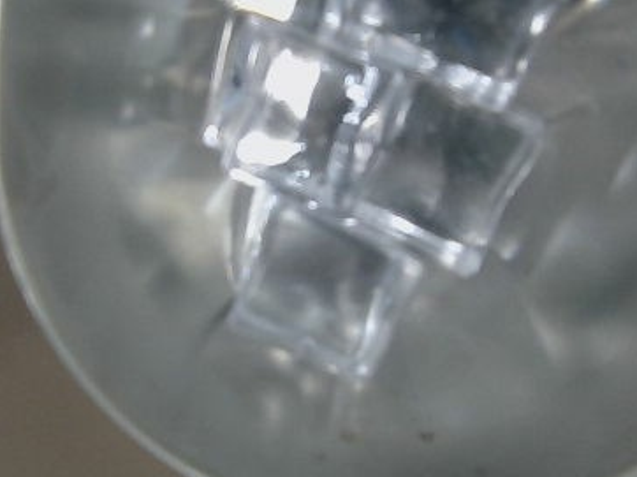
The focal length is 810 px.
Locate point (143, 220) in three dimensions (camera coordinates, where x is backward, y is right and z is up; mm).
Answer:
(-106, -23, 2)

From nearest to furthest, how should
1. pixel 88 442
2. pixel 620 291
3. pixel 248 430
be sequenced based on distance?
pixel 248 430
pixel 620 291
pixel 88 442

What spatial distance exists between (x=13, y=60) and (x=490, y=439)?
0.234 feet

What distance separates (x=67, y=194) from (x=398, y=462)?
0.052 metres

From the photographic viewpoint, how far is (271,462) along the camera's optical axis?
0.266 ft

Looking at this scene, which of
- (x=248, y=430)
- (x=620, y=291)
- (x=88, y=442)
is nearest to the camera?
(x=248, y=430)

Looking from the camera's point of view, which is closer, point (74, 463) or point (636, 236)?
point (636, 236)

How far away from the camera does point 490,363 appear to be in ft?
0.328

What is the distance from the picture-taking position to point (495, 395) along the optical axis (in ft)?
0.311

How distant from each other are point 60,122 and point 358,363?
48 millimetres

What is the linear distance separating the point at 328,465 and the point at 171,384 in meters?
0.021

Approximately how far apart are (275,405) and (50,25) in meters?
0.055

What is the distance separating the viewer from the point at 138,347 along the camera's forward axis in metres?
0.094

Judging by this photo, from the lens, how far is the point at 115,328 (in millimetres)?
95

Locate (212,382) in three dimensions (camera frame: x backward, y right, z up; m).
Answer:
(-0.092, -0.012, -0.016)

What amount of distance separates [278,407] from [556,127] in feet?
0.191

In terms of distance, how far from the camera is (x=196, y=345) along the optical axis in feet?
0.320

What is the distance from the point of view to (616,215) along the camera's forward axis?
0.116 metres

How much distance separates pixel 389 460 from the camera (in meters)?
0.082

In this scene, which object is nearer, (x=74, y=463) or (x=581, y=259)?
(x=581, y=259)

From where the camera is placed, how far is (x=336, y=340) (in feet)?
0.338

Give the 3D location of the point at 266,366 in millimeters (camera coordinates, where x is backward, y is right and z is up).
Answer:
(-97, -6, -15)
